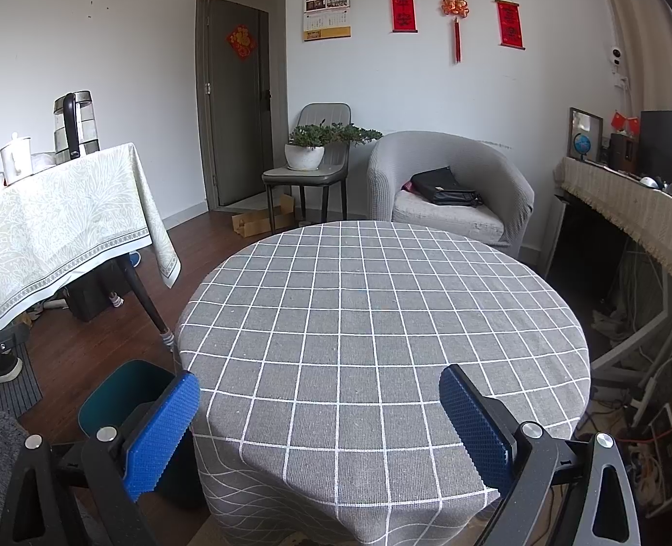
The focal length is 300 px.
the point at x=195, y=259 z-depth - 159.8 centimetres.
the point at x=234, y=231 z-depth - 196.8 centimetres.
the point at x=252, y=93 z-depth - 244.2 centimetres.
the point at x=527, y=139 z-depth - 130.7 centimetres.
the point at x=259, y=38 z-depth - 222.1 centimetres.
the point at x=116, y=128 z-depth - 142.1 centimetres.
